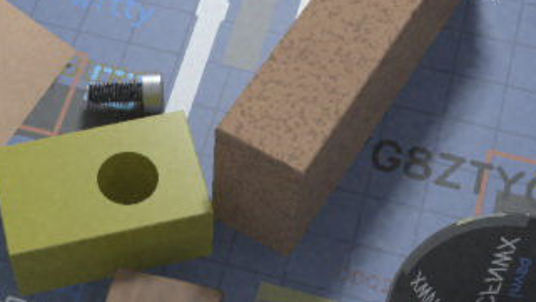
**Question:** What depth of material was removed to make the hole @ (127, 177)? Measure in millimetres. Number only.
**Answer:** 31

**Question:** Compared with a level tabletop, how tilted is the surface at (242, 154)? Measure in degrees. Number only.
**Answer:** 89

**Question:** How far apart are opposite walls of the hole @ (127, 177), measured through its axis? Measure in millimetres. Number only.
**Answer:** 25

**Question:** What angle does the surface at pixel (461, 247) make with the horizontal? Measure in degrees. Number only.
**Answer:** 63

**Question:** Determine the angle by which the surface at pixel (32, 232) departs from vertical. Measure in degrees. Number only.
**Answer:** 90

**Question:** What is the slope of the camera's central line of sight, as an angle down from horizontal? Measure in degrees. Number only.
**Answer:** 58

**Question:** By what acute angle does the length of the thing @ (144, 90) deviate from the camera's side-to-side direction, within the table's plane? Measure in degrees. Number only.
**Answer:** 5

